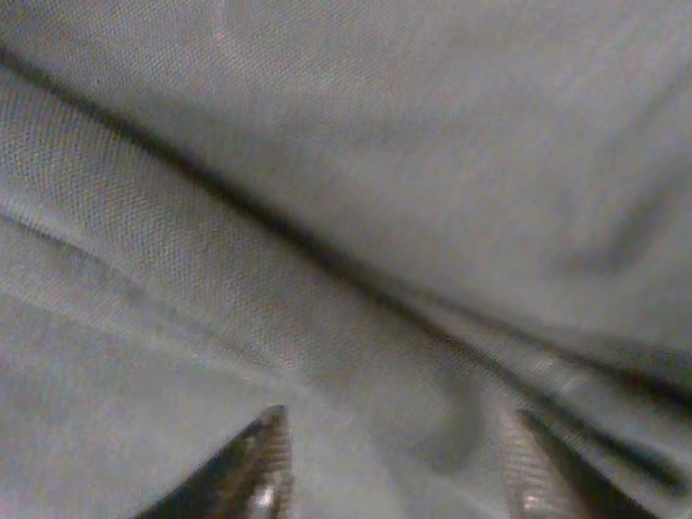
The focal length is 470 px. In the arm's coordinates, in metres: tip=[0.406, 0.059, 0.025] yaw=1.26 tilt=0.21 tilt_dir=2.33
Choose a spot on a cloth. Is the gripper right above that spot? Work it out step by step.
Cloth: pixel (402, 216)
Where the gripper would land: (394, 357)
Offset right in the image ≈ 0.003 m
Offset up in the image ≈ 0.038 m
Image right, in the arm's axes = (cos(yaw), sin(yaw)) = (cos(1.26), sin(1.26)) = (0.306, 0.952)
Image up, in the arm's axes = (-sin(yaw), cos(yaw)) = (-0.952, 0.306)
Move = offset right * image right + offset up * image up = 0.003 * (0.306, 0.952) + 0.038 * (-0.952, 0.306) = (-0.035, 0.014) m
Goal = tip + move = (0.406, 0.059) + (-0.035, 0.014) = (0.371, 0.073) m
Distance to move = sqrt((-0.035)^2 + 0.014^2) = 0.038 m
Lined up (within 0.02 m)? 0.038 >= 0.02, so no
